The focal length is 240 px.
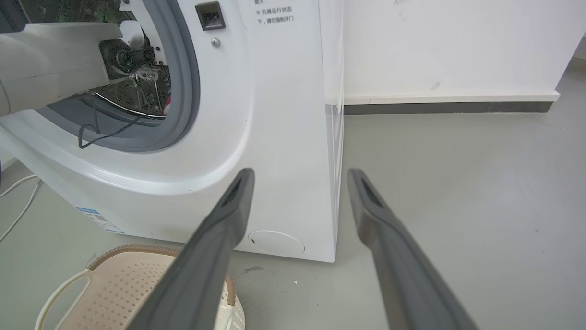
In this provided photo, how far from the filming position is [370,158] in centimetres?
73.2

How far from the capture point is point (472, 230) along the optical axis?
0.521m

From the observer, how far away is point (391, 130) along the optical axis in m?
0.812

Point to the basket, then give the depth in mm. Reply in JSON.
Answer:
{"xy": [115, 289], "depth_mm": 464}

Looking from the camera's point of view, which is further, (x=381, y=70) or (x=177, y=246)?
(x=381, y=70)

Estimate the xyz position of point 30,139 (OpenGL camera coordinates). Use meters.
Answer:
(-0.462, 0.044, -0.399)

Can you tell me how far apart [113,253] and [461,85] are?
1034 millimetres

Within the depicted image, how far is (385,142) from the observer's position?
0.774m

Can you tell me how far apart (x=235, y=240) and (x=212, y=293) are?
0.077 ft

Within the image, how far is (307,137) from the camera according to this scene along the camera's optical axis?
0.264 metres

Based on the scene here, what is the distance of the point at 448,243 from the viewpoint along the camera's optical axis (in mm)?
512

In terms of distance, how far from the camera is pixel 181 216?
0.468 meters

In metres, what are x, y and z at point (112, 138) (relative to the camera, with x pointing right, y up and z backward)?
(-0.286, 0.043, -0.369)

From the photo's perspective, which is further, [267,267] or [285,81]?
[267,267]

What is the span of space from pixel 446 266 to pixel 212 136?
0.520 metres

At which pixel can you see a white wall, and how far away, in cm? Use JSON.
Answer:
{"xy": [446, 44], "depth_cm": 68.0}

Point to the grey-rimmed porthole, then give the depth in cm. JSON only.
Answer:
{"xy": [187, 87], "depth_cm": 26.7}

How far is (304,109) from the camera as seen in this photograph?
0.783ft

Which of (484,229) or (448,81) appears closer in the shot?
(484,229)

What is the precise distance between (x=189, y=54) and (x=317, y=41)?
0.455ft
